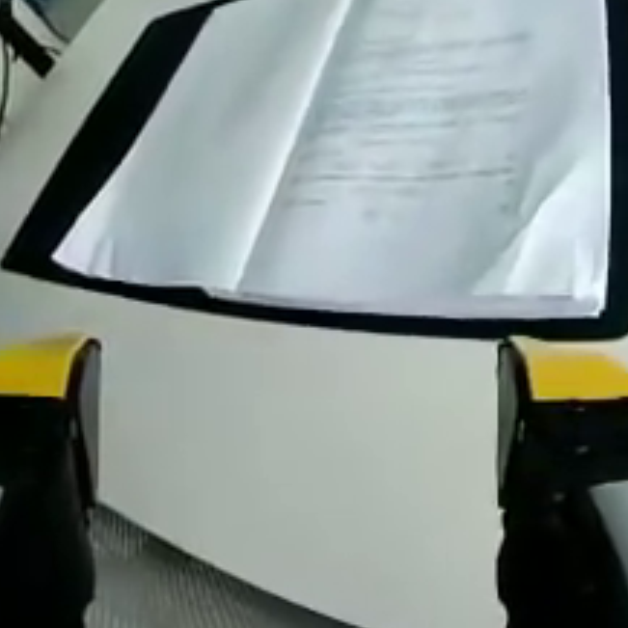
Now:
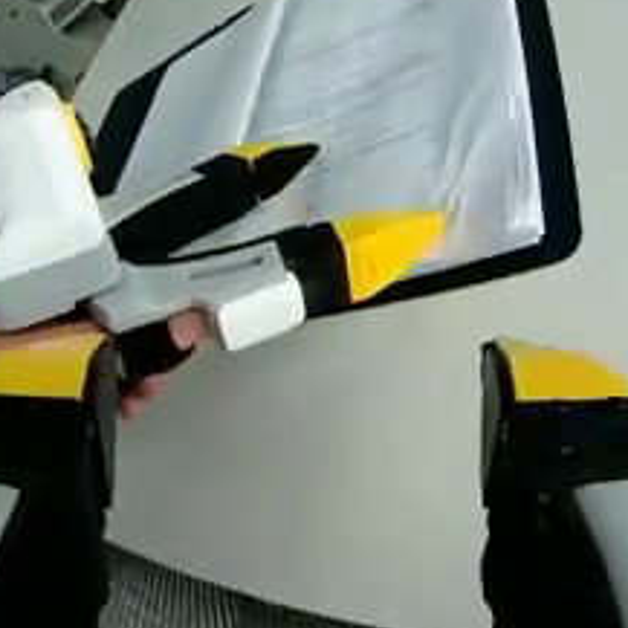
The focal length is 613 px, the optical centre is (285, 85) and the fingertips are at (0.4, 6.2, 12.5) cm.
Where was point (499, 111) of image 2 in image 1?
[580, 171]
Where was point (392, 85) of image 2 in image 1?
[474, 113]
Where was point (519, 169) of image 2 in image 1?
[591, 236]
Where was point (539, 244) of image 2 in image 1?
[598, 318]
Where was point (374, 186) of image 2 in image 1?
[442, 215]
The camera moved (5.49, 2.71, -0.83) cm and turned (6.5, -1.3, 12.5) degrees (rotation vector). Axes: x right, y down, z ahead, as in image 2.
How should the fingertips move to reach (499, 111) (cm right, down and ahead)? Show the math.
Same point in image 1: (580, 171)
Lens distortion: too large to triangulate
Estimated depth ~ 24.7 cm
Right of the camera ~ 9.0 cm
Down from the camera ~ 1.1 cm
From the fingertips = (right, down, depth) - fingertips = (9.0, 1.1, 24.7) - (0.4, 6.2, 12.5) = (8.6, -5.1, 12.2) cm
Would the fingertips close on that exact spot? no
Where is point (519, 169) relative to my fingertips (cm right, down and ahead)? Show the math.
Same point in image 1: (591, 236)
Lens distortion: too large to triangulate
Estimated depth ~ 22.3 cm
Right of the camera ~ 9.0 cm
Down from the camera ~ 3.2 cm
From the fingertips = (right, down, depth) - fingertips = (9.0, 3.2, 22.3) - (0.4, 6.2, 12.5) = (8.6, -3.0, 9.8) cm
Would the fingertips close on that exact spot? no
